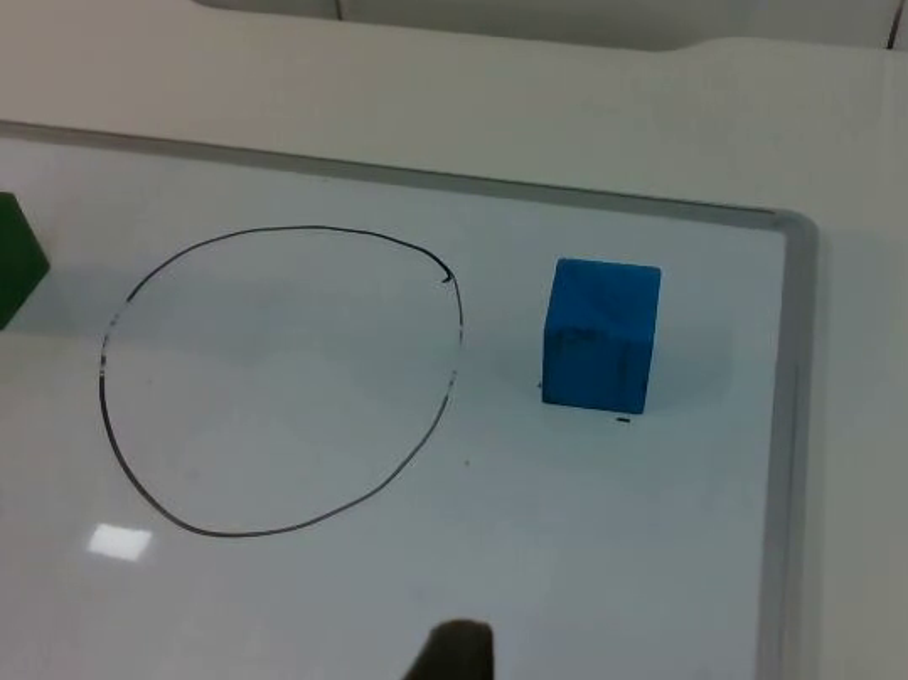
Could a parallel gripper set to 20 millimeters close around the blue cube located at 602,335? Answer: no
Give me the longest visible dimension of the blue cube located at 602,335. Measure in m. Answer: 0.068 meters
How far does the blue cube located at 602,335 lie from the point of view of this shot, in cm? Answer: 44.7 centimeters
